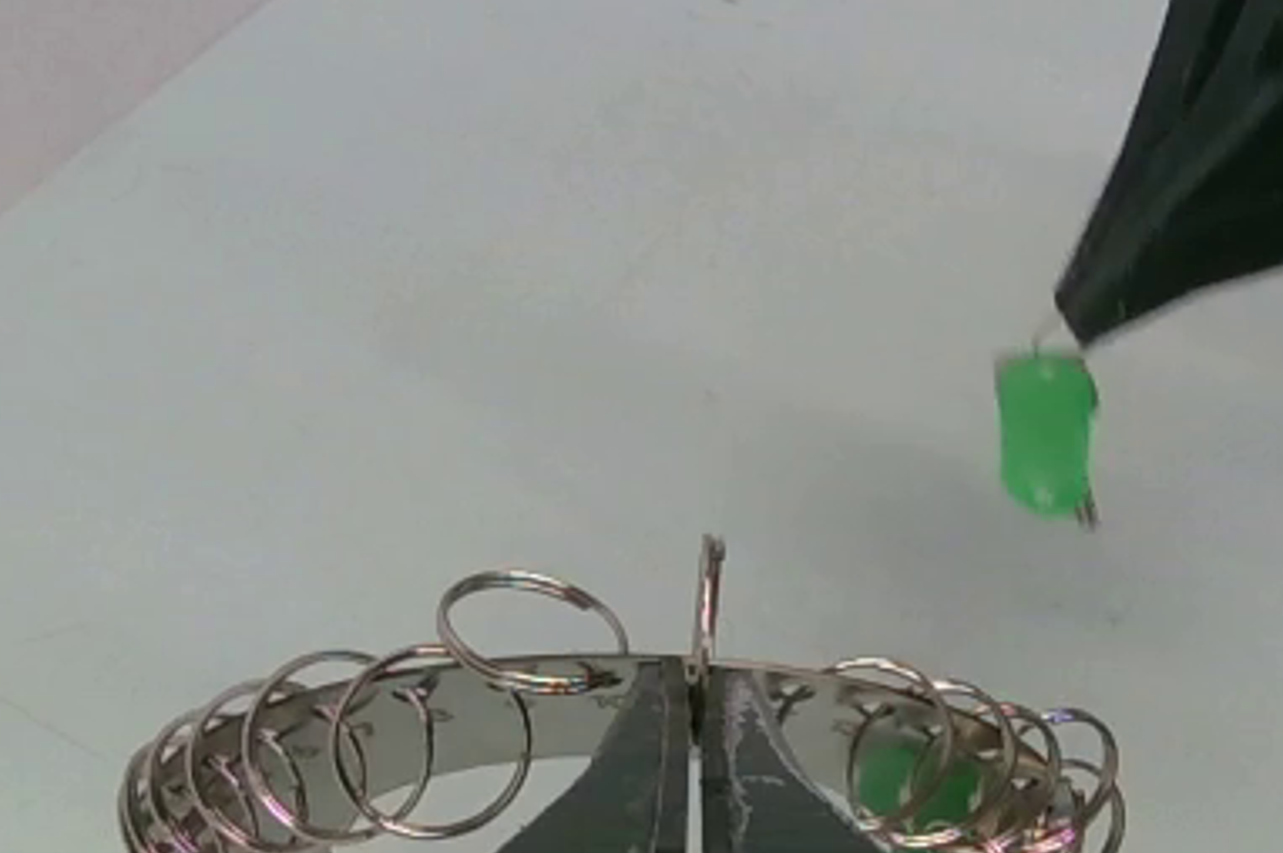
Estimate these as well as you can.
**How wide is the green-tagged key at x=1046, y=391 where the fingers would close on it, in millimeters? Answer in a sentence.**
The breadth of the green-tagged key at x=1046, y=391 is about 21 mm.

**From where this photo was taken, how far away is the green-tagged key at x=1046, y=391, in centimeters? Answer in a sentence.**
Relative to the camera, the green-tagged key at x=1046, y=391 sits at a depth of 31.5 cm.

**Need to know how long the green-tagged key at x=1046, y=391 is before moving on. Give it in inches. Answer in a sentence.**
Tip to tip, the green-tagged key at x=1046, y=391 measures about 1.6 in.

